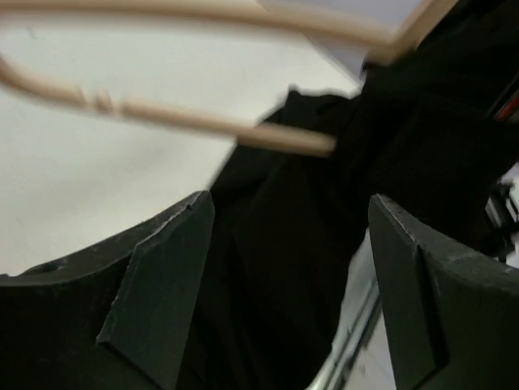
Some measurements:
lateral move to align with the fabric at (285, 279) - Left: 0.011m
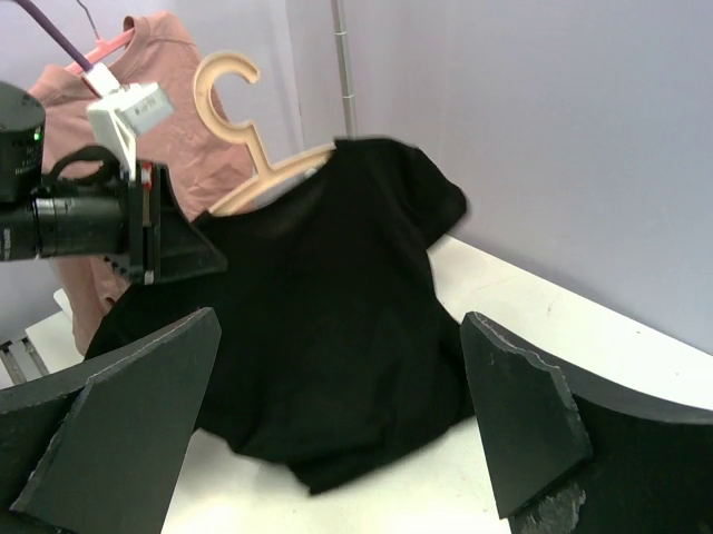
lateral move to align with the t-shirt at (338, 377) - Left: 0.017m
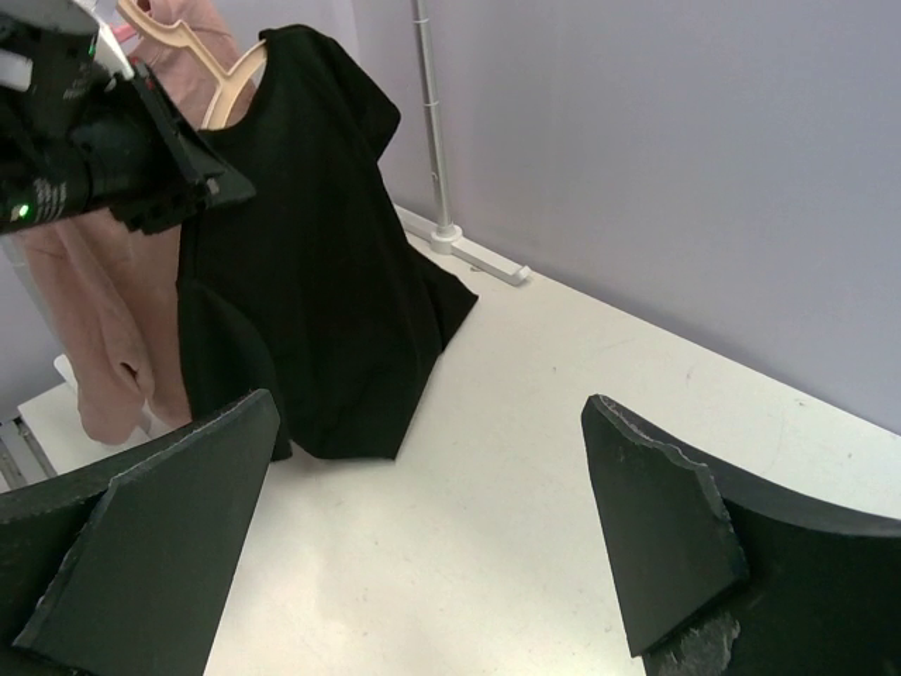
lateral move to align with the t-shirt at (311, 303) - Left: 0.130m
